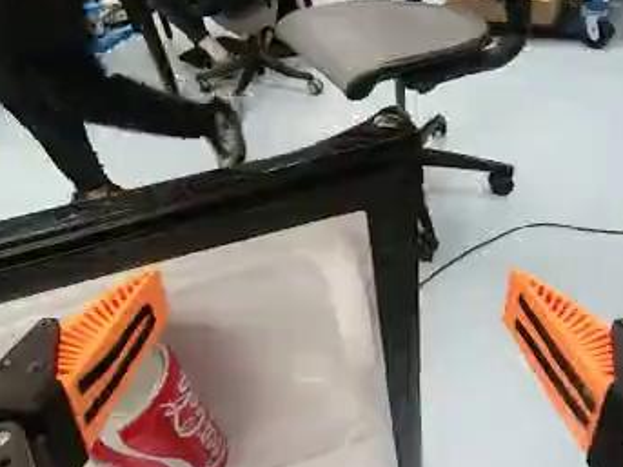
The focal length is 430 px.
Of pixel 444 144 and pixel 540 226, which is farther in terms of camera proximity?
pixel 444 144

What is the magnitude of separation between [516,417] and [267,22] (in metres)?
1.825

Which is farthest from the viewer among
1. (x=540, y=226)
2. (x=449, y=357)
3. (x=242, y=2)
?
(x=242, y=2)

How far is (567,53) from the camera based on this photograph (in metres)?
1.832

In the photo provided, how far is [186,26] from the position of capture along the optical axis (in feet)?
6.669

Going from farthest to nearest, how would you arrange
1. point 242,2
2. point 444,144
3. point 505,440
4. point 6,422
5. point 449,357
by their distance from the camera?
point 242,2 > point 444,144 > point 449,357 > point 505,440 > point 6,422

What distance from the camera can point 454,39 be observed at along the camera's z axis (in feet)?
2.911

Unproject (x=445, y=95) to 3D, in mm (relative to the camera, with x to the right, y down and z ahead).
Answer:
(565, -578, 1742)

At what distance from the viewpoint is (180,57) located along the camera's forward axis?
7.962ft

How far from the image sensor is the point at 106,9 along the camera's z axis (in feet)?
10.139

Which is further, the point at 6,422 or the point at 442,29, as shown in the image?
the point at 442,29

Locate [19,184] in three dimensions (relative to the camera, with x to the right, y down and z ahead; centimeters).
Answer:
(-117.6, -20.2, 179.1)

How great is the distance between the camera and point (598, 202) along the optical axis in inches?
46.97

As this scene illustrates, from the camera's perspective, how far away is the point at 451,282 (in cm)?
109.6

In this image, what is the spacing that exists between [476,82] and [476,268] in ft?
3.384

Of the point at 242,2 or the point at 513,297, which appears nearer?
the point at 513,297

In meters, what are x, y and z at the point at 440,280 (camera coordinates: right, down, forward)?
(0.329, 0.118, 1.106)

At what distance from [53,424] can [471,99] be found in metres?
1.829

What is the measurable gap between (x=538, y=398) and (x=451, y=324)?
0.225 metres

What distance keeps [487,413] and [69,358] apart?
2.959 ft

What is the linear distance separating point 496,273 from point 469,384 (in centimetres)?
30.6

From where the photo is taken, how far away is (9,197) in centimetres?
173.1

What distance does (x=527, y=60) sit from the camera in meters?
1.845
